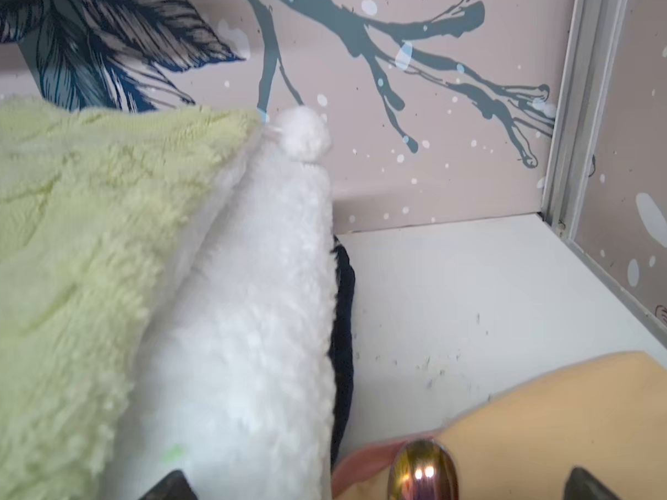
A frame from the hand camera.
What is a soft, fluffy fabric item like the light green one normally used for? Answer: Soft, fluffy fabric like that is normally used for warmth and comfort.
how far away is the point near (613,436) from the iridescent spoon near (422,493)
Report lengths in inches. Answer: The vector from the iridescent spoon near (422,493) to the point near (613,436) has a length of 5.0 inches.
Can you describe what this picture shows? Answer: The picture shows light green and white fluffy fabrics on a white surface, with a shiny rounded metallic object and a tan item in front, against pinkish walls patterned with branches and leaves.
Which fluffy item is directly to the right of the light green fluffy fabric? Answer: A white fluffy item with a pom-pom is directly to the right of the light green fabric.
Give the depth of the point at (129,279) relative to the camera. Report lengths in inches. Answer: Measured from the camera, the point at (129,279) is 5.0 inches away.
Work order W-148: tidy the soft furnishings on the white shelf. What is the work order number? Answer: W-148
